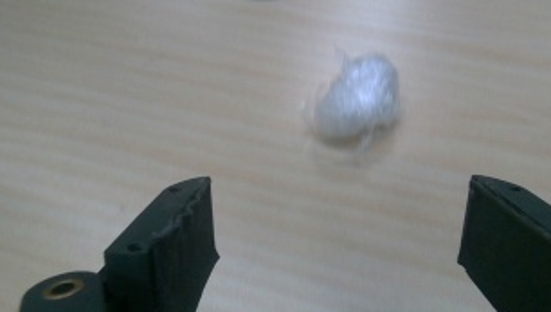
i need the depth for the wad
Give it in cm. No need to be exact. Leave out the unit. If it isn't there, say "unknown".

18

